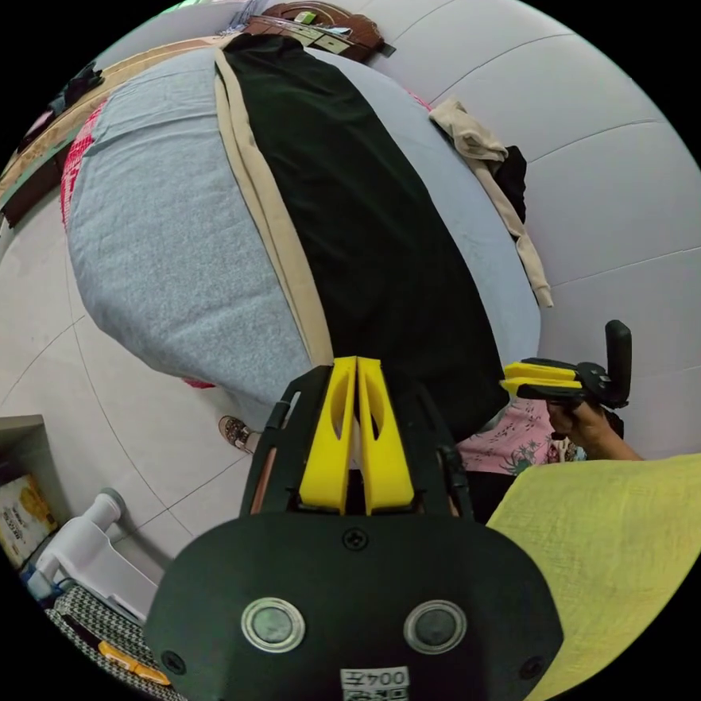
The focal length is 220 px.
Q1. Find the real distance, not the image one, between the spot at pixel (222,308) and the spot at pixel (287,365). Answer in mm. Answer in JSON.
A1. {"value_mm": 63}

Q2. Quick one: depth of the spot at pixel (325,456)? Answer in mm. Answer in JSON.
A2. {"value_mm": 70}

Q3. Can the camera see the beige garment right now? Answer in JSON.
A3. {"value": true}

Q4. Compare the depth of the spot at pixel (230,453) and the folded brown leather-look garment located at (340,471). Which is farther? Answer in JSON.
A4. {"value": null}

